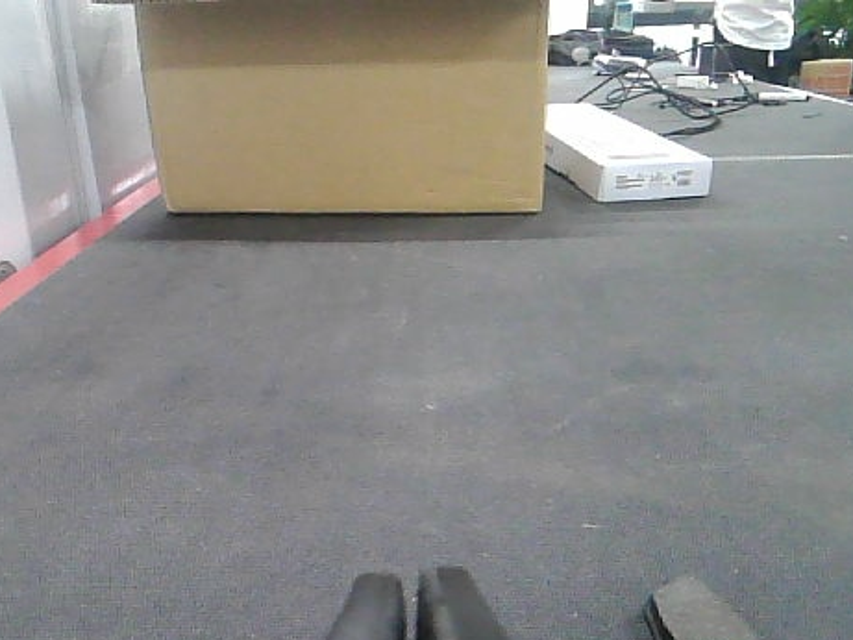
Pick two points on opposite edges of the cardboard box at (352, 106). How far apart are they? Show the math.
True span: about 44.6 cm
Endpoints: (148, 106), (543, 106)
Span in the image = 543 - 148 = 395 px
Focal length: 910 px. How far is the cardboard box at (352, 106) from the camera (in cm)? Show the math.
Depth = focal length * true span / span in the image = 910 * 44.6 / 395 = 102.7 cm
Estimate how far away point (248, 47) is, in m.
1.02
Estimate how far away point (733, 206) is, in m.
1.08
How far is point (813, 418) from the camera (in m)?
0.56
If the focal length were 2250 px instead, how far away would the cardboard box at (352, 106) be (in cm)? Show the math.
Depth = focal length * true span / span in the image = 2250 * 44.6 / 395 = 254.1 cm
